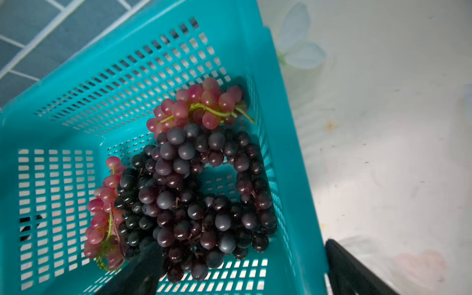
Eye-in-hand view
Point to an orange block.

Not in this picture

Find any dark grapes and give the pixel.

(194, 194)

